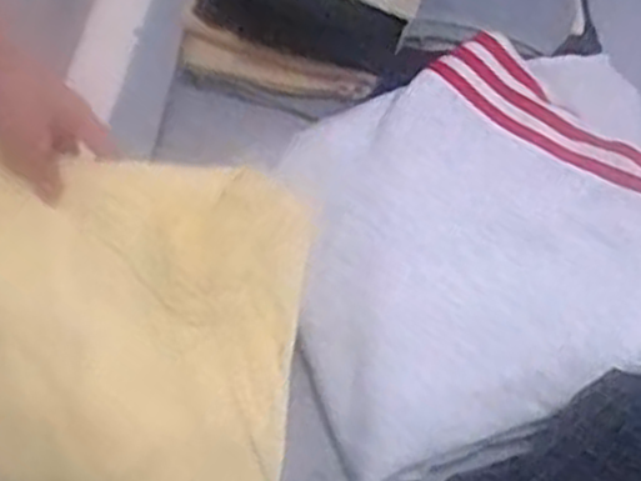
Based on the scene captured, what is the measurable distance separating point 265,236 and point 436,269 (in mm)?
138

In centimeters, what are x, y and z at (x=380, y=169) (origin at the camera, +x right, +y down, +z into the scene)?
(4.6, -5.4, 75.2)

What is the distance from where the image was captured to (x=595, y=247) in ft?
2.313

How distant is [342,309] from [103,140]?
0.209 m

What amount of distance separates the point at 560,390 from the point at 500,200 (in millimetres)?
147

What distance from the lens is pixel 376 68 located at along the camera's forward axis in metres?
0.804

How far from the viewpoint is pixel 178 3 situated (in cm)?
82.2

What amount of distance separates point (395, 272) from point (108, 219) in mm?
211

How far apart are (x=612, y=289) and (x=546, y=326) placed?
0.174 ft

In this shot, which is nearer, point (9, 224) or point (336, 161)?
point (9, 224)

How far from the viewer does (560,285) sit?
0.700 meters

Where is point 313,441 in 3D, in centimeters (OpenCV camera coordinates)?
(-0.5, 14.8, 72.6)

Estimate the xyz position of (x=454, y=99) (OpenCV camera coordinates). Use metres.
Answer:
(0.104, -0.109, 0.767)

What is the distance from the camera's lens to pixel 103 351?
0.658 m

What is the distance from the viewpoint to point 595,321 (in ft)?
2.242

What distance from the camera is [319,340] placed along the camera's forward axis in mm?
723

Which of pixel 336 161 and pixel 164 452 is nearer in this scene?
pixel 164 452

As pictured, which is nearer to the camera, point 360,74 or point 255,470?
point 255,470

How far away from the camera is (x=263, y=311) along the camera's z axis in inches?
26.15

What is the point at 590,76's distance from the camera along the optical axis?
78.8 cm

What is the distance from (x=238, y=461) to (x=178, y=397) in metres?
0.058
